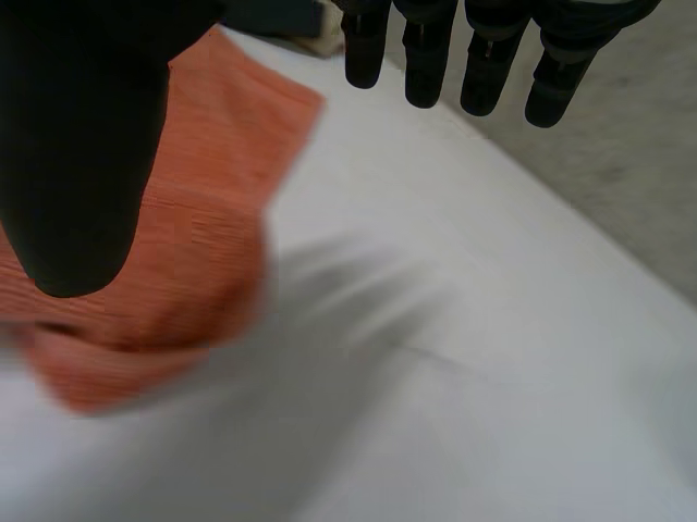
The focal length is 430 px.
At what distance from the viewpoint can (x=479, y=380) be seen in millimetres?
254

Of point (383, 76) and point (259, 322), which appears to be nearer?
point (259, 322)

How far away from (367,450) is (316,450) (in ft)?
0.08

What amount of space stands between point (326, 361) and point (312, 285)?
5.1 centimetres

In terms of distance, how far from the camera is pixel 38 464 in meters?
0.14

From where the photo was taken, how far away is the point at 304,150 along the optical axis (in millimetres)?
358

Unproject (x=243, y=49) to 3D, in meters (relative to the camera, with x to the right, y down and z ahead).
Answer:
(-0.108, -0.223, 0.456)

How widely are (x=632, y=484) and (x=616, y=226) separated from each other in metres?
0.46

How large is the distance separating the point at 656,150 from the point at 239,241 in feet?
1.93

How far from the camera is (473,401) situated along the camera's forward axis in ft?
0.78

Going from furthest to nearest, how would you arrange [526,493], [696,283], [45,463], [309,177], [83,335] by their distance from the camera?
[696,283] → [309,177] → [526,493] → [83,335] → [45,463]

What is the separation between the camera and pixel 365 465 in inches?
7.22

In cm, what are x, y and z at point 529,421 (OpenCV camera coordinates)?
(10.8, 9.6, 24.8)

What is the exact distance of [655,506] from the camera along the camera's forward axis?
247 millimetres

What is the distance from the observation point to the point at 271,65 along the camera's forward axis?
46.0 centimetres

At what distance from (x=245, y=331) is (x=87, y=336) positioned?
6.6cm

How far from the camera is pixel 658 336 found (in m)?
0.43

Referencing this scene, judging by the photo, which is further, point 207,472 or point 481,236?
point 481,236

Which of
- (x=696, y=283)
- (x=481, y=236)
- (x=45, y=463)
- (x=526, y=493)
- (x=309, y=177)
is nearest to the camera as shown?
(x=45, y=463)

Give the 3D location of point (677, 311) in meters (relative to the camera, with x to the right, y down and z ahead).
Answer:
(0.414, 0.067, 0.527)

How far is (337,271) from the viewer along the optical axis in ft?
0.88

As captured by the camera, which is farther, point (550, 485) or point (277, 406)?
point (550, 485)

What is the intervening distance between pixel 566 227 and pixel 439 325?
367 mm
